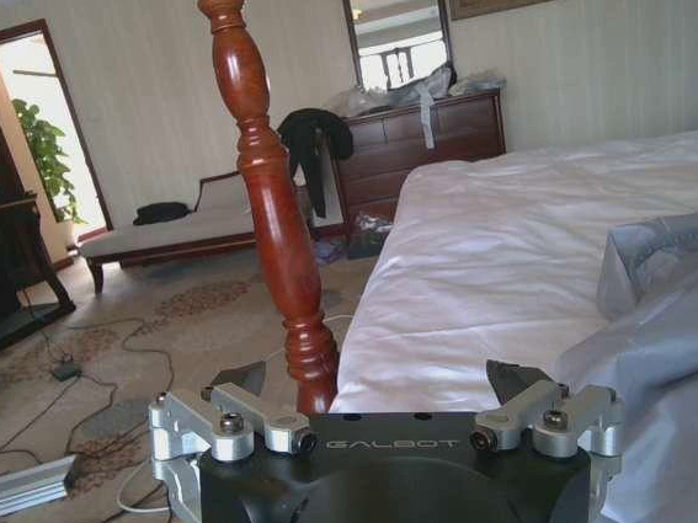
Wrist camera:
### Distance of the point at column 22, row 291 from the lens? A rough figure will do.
3.9 m

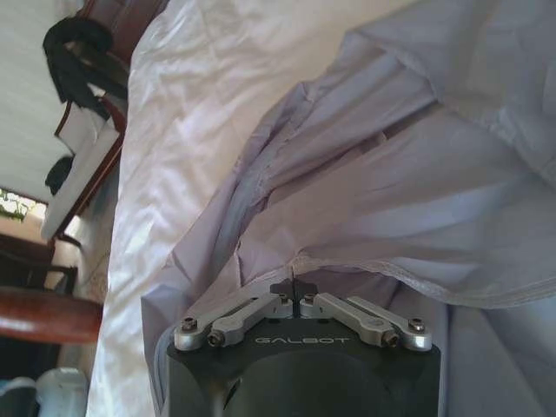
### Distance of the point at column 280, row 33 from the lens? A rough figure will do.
0.5 m

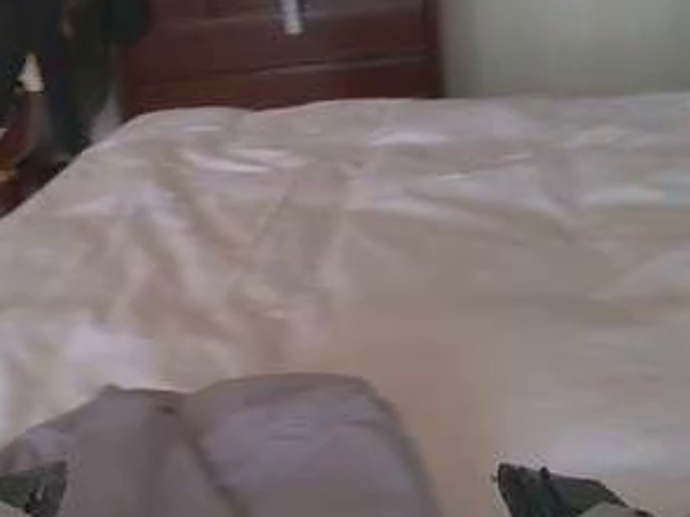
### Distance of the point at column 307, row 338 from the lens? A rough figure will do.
0.8 m

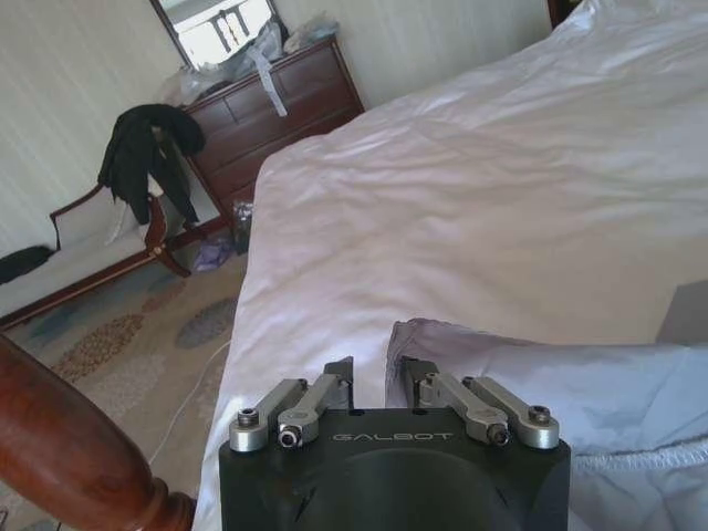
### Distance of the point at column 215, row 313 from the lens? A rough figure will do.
2.2 m

